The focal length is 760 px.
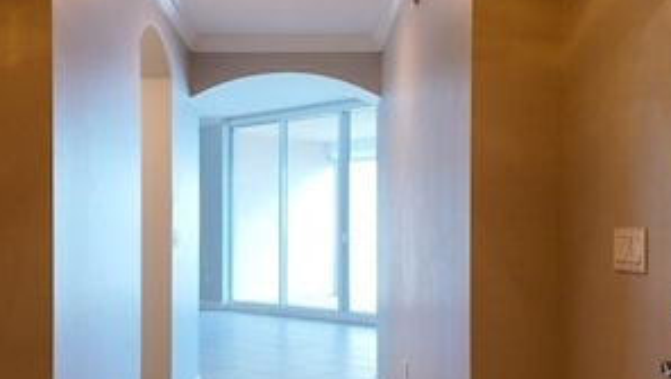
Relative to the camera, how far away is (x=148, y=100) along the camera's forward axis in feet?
14.8

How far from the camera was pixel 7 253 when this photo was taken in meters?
2.29

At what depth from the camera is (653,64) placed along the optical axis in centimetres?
175

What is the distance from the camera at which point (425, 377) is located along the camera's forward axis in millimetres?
3276

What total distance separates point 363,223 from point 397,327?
4.99m

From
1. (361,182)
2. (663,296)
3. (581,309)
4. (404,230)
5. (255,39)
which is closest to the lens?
(663,296)

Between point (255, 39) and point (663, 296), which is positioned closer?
point (663, 296)

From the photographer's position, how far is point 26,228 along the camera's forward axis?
7.52 ft

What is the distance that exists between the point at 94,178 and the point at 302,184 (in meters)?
7.09

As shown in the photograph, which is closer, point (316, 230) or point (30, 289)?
point (30, 289)

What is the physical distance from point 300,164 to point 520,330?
7663 mm

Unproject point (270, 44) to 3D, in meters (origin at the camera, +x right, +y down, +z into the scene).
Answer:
(-0.46, -1.01, 5.39)

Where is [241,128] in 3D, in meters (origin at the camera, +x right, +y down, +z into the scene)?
(-1.29, -0.82, 10.31)

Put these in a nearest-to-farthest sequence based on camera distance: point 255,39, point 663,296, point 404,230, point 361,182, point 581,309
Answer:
point 663,296 < point 581,309 < point 404,230 < point 255,39 < point 361,182

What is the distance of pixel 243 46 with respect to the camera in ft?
17.7

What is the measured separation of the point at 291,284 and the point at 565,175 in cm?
784

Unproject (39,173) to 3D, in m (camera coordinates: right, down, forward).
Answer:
(-0.91, -0.05, 2.31)

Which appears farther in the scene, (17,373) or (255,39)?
(255,39)

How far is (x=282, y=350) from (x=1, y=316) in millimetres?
5181

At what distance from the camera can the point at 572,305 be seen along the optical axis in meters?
2.24

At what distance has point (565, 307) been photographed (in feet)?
7.50

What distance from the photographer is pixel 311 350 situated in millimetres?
7292

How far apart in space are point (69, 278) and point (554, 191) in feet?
5.15
